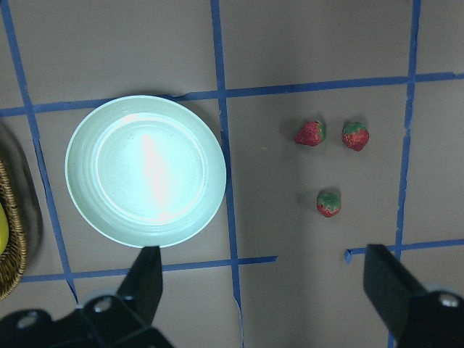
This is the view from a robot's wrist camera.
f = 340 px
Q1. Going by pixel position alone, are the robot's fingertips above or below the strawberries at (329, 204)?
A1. In the 2D image, the robot's fingertips are below the strawberries at (329, 204).

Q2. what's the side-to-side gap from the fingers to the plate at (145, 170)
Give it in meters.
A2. Roughly 0.137 meters to the left.

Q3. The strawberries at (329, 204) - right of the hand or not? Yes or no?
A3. Yes

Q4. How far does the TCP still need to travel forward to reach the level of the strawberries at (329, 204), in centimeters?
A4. 27.7 centimeters in the pointing direction.

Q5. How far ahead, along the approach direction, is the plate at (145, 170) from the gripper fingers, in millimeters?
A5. 277 millimeters from the fingertips.

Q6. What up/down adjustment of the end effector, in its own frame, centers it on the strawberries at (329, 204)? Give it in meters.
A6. You'd move 0.059 meters down.

